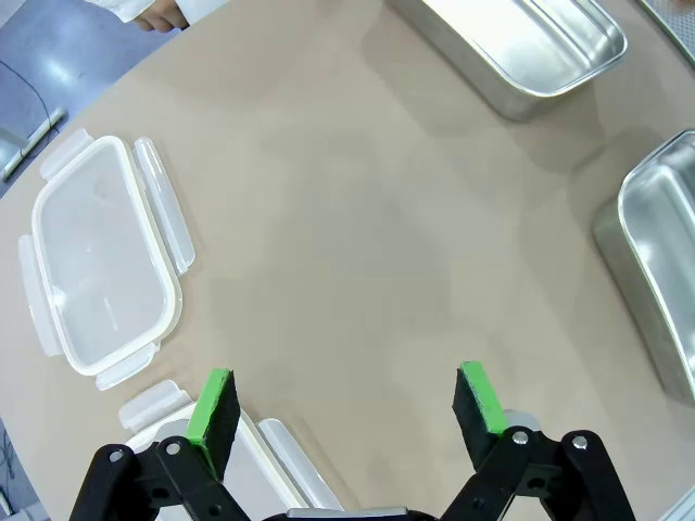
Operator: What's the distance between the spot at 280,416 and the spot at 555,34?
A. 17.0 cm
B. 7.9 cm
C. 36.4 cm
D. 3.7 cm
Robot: C. 36.4 cm
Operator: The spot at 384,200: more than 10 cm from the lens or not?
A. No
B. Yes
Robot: B. Yes
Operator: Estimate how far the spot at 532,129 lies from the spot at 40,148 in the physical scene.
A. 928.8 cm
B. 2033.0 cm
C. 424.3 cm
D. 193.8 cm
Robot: D. 193.8 cm
